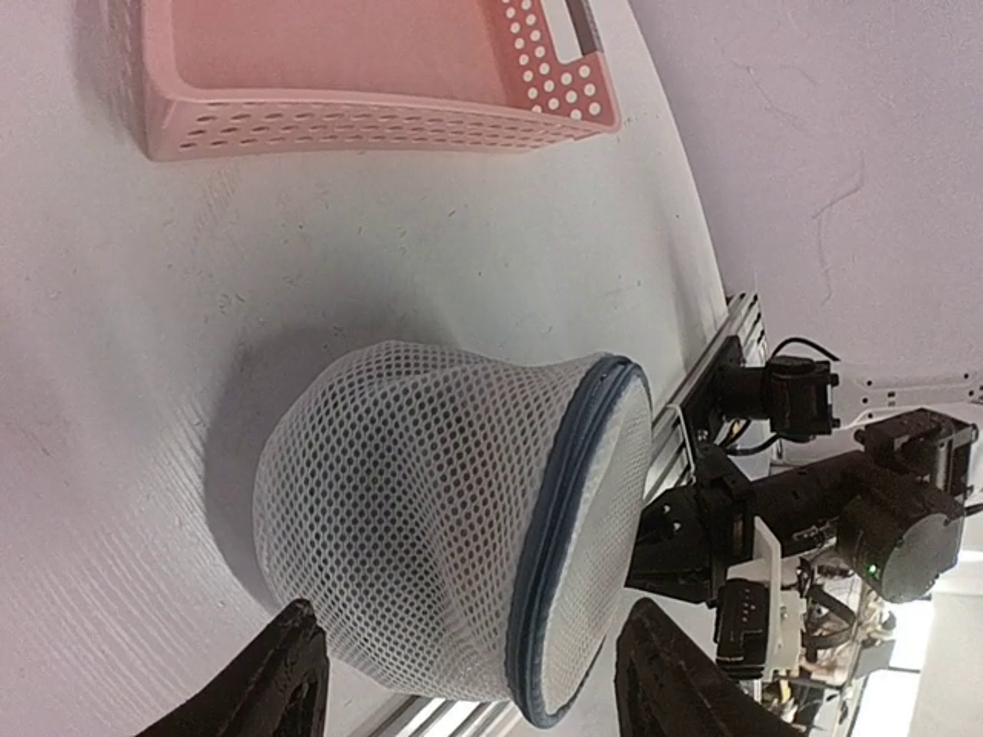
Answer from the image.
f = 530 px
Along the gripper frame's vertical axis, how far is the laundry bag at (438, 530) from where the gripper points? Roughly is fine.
3 centimetres down

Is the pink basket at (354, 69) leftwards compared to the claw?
yes

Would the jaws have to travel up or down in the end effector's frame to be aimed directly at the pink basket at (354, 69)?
up

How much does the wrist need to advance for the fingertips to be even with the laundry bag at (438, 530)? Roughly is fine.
6 centimetres

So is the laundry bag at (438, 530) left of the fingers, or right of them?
left

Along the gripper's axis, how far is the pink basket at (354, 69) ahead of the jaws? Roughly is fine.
26 centimetres

